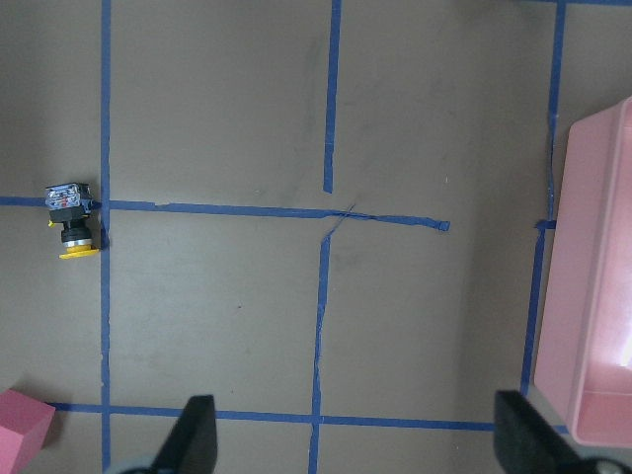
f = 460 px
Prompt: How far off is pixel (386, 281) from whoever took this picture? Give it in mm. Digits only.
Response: 515

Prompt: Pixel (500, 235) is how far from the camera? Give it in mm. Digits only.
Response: 507

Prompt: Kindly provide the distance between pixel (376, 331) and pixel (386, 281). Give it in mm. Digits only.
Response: 58

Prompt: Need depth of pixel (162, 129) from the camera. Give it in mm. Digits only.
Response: 494

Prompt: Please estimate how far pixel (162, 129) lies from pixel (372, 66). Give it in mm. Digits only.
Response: 235

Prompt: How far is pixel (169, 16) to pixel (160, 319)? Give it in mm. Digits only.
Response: 329

